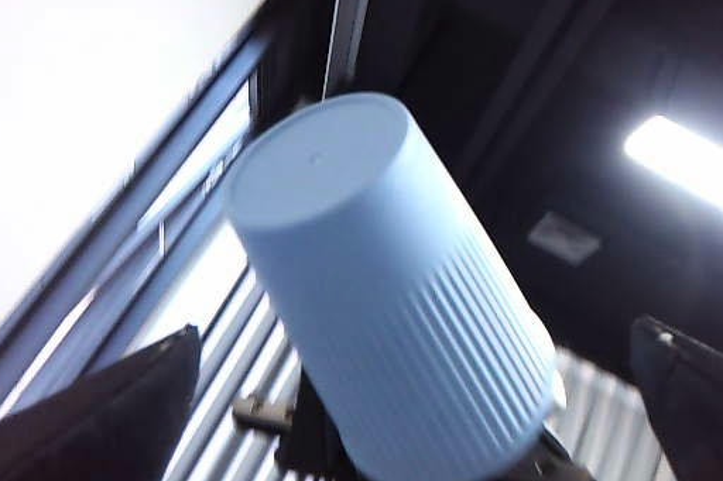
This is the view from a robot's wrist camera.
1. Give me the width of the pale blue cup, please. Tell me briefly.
The real width of the pale blue cup is roughly 7.2cm.
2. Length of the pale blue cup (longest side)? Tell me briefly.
Judging from the image, the pale blue cup is about 14.1cm long.
